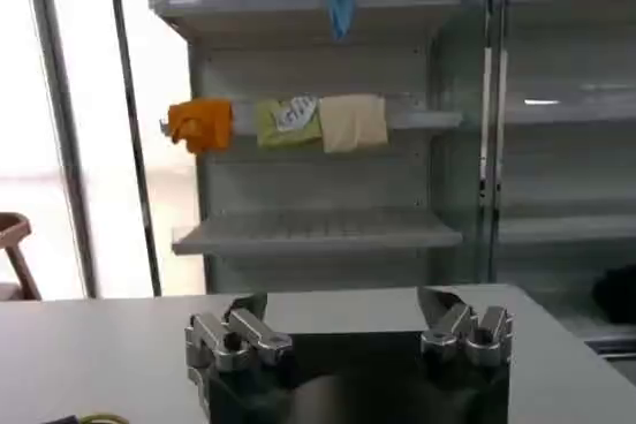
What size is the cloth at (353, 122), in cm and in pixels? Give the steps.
Real size ≈ 18.4 cm
Opposite edges: (321, 125), (384, 120)
Size in the image = sqrt((384 - 321)^2 + (125 - 120)^2) = 63 px
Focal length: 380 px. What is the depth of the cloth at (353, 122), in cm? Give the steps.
Distance = focal length * real size / size in the image = 380 * 18.4 / 63 = 111.0 cm
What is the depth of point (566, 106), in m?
1.133
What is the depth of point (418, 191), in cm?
152.7
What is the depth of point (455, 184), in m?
1.260
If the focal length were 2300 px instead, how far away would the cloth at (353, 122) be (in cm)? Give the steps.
Distance = focal length * real size / size in the image = 2300 * 18.4 / 63 = 671.7 cm
